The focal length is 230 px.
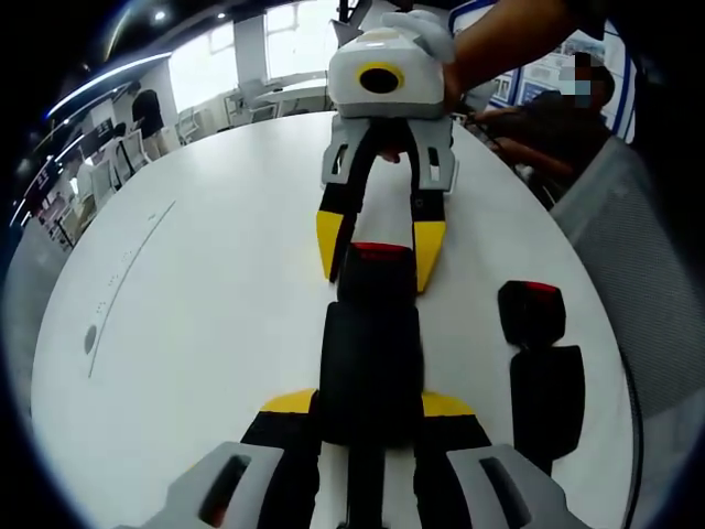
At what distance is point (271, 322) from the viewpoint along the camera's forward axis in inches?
5.91

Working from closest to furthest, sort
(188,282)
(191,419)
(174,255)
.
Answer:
(191,419), (188,282), (174,255)

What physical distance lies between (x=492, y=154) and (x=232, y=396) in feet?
1.688

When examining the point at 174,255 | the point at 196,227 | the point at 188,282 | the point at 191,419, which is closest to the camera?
the point at 191,419

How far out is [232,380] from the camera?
0.124 m

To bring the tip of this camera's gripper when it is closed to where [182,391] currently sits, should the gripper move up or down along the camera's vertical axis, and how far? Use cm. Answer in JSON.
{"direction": "down", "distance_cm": 2.0}

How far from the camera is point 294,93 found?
1369 mm

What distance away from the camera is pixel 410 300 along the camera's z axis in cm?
14.3

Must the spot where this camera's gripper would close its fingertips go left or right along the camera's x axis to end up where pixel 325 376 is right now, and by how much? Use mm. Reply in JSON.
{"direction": "left", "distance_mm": 21}

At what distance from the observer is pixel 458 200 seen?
0.238 meters

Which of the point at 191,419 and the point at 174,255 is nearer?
the point at 191,419

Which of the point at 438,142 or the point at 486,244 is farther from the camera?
the point at 486,244

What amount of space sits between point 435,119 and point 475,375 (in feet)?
0.593

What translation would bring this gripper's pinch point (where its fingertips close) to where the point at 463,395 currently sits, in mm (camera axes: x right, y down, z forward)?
(57, 10, 4)

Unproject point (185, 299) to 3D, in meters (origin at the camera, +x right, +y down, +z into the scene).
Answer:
(-0.154, 0.016, 0.160)

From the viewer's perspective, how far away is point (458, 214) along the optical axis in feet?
0.727

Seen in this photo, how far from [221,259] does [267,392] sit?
13.0cm

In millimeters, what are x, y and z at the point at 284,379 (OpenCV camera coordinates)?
(-47, 60, 127)

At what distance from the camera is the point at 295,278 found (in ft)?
0.566

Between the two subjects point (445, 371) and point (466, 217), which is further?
point (466, 217)

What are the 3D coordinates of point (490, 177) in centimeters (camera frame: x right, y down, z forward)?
(18.9, -15.2, 28.2)

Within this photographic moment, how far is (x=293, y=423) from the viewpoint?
0.245 ft

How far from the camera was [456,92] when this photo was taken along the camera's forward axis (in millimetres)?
133

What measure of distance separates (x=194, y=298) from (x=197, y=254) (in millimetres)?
57

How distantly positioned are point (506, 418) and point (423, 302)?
0.328ft

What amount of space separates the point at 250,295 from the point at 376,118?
0.552ft

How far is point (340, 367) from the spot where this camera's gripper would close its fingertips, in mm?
25
